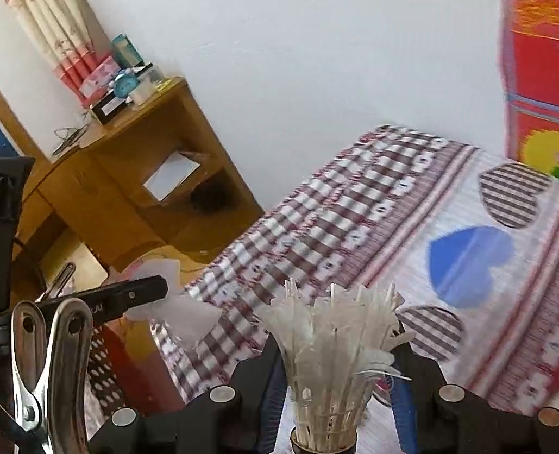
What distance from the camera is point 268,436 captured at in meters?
0.08

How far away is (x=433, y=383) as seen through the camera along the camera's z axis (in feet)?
0.26

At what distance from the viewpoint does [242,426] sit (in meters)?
0.07

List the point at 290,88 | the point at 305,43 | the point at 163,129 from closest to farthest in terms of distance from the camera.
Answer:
the point at 305,43 < the point at 290,88 < the point at 163,129

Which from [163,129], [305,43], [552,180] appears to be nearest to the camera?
[552,180]

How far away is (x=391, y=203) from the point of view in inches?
12.49

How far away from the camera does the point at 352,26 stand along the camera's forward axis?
35.1 centimetres

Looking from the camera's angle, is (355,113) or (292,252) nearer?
(292,252)

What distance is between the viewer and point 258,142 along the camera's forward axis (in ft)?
2.93

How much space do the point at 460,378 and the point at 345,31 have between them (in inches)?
15.61

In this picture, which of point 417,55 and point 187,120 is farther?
point 187,120

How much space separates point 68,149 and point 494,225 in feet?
5.75

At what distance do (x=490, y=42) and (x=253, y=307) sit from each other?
32.9cm

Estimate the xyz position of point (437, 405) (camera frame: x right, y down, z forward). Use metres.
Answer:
(0.038, 0.045, 0.069)

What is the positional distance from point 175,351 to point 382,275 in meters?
0.21

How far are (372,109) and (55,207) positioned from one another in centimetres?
181.9

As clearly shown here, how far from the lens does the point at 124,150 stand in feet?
4.63

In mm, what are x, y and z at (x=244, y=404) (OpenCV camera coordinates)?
(-11, 46, 80)

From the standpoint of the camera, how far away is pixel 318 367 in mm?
110

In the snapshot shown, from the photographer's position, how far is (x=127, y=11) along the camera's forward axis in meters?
0.96

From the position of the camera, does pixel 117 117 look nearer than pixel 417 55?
No

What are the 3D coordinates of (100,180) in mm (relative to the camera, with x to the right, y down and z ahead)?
(-891, -232, 1483)

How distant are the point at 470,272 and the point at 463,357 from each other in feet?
0.23
